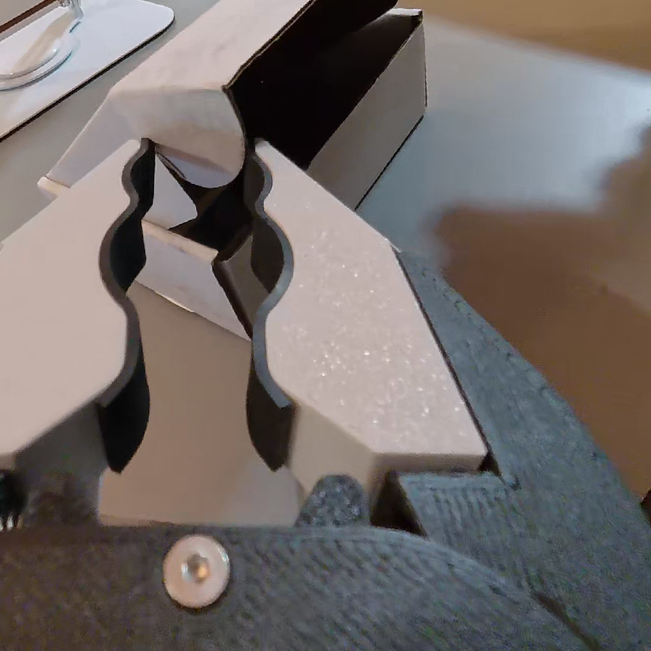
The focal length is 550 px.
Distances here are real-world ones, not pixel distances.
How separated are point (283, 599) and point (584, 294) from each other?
0.18m

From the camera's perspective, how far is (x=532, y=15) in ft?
1.00

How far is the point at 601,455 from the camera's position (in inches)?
3.06

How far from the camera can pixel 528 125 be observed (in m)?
0.26

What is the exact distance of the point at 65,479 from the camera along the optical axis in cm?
6.2

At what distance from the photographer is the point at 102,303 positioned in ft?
0.26

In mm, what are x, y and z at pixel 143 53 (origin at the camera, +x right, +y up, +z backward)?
(-137, 206, -364)

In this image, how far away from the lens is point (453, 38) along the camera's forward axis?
0.31 meters

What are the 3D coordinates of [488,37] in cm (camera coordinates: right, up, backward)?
(8.9, 16.2, -30.2)

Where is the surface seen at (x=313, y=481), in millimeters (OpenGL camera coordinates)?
(-3, -20, -83)

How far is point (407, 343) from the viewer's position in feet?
0.28

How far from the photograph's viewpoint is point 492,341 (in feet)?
0.29

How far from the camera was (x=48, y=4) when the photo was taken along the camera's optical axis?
46.1 centimetres
